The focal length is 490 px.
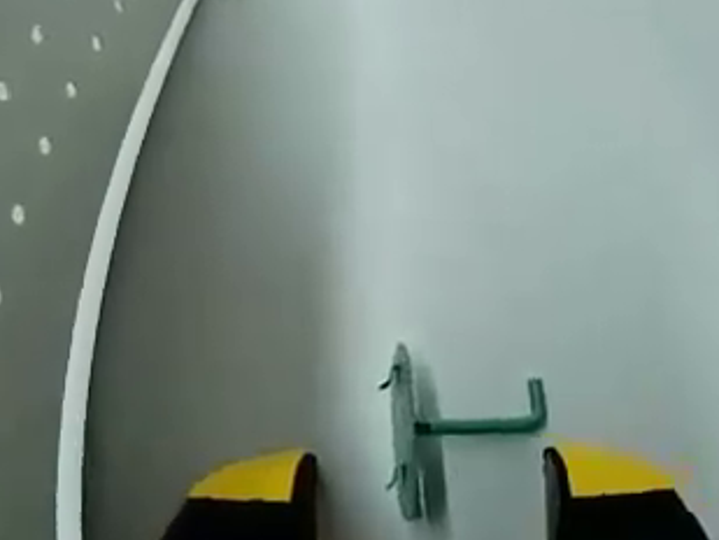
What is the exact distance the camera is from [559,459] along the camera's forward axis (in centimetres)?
9.6

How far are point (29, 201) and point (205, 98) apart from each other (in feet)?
0.33

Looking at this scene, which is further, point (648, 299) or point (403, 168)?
point (403, 168)

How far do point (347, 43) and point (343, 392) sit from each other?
6.03 inches

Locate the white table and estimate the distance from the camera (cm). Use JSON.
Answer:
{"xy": [559, 119], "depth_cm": 17.2}

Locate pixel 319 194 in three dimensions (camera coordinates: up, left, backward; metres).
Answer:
(0.026, 0.014, -0.170)

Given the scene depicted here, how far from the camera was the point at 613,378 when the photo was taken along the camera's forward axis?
128 millimetres

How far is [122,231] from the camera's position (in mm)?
175

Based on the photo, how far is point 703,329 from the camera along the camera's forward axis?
0.422 ft

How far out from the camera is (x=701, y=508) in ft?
0.34

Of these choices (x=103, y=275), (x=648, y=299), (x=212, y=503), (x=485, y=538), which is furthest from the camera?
(x=103, y=275)

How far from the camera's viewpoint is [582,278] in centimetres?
14.3

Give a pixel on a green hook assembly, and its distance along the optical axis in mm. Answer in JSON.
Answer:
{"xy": [406, 436], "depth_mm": 118}

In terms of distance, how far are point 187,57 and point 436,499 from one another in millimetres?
220

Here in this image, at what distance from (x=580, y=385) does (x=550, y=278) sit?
35 mm

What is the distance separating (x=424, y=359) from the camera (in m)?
0.14

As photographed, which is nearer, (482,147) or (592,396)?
(592,396)

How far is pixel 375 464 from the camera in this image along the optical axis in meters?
0.13

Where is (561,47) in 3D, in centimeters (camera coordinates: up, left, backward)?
(9.9, -8.9, -19.1)
